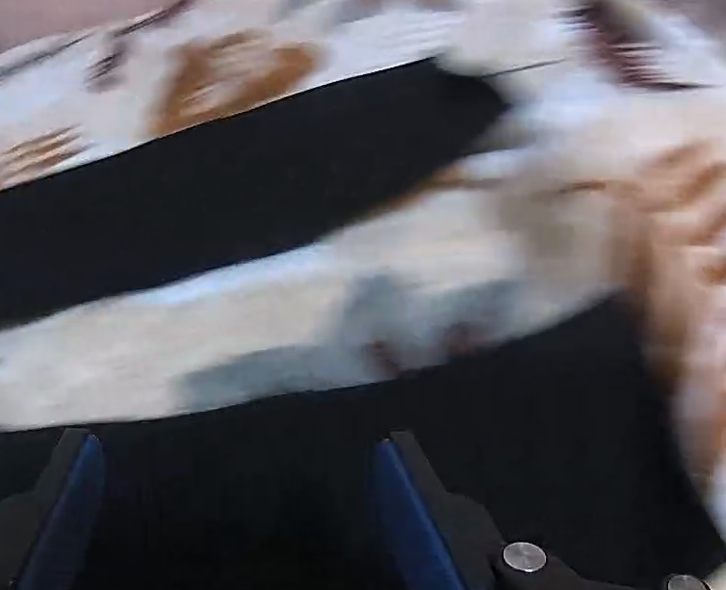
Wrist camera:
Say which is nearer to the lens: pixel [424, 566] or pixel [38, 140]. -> Pixel [424, 566]
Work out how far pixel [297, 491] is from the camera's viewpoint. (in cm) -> 18.7 cm
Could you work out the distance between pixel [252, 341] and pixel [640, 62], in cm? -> 27.6 cm
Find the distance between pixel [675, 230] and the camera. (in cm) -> 19.7 cm
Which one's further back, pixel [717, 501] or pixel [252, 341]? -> Pixel [252, 341]
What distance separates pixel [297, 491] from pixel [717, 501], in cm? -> 14.1 cm
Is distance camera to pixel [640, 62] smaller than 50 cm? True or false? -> True
